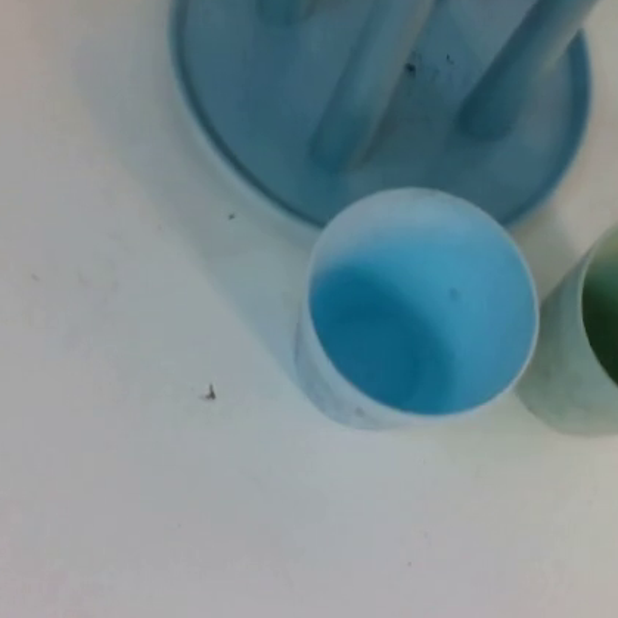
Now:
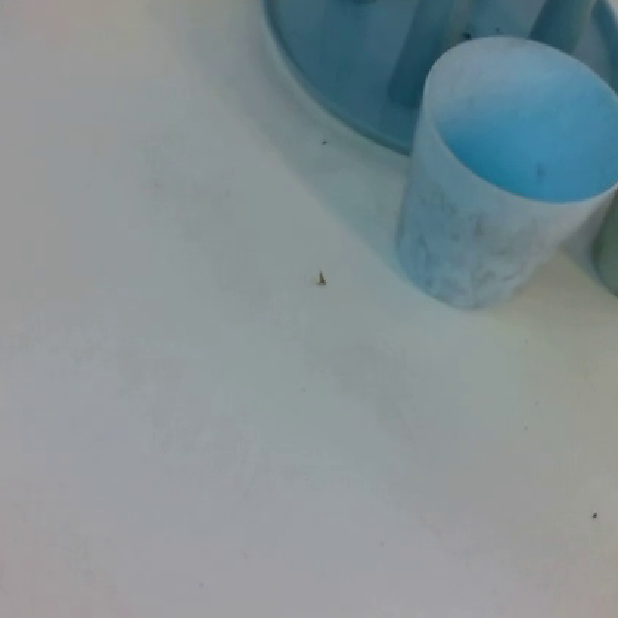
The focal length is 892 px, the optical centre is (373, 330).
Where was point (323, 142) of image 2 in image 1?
[230, 215]
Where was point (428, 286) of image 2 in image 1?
[324, 406]
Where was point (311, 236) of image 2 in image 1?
[205, 338]
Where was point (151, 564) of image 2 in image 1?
out of view
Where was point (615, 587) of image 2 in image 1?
out of view
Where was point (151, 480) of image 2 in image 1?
out of view
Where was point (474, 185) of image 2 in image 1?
[350, 390]
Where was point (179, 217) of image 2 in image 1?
[58, 318]
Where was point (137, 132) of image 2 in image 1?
[17, 207]
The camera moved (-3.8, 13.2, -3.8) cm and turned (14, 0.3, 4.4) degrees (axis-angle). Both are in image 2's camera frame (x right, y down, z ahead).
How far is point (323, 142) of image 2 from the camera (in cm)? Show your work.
Same point in image 1: (230, 215)
Lens distortion: small
With the camera's turn undone = (230, 215) rotated by (-14, -0.3, -4.4) degrees = (225, 445)
Disparity in y = 445 - 142 = 303 px
Pixels from centre = 445 - 330 = 115 px
Depth = (focal length * move down - pixels from centre * move ahead) / disparity = (892 * 13.2 - 115 * (-3.8)) / 303 = (11774.4 - (-437)) / 303 = 12211.4 / 303 = 40.3 cm
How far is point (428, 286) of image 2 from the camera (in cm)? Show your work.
Same point in image 1: (324, 406)
Lens distortion: small
With the camera's turn undone = (324, 406) rotated by (-14, -0.3, -4.4) degrees = (332, 639)
Disparity in y = 639 - 286 = 353 px
Pixels from centre = 639 - 330 = 309 px
Depth = (focal length * move down - pixels from centre * move ahead) / disparity = (892 * 13.2 - 309 * (-3.8)) / 353 = (11774.4 - (-1174.2)) / 353 = 12948.6 / 353 = 36.7 cm
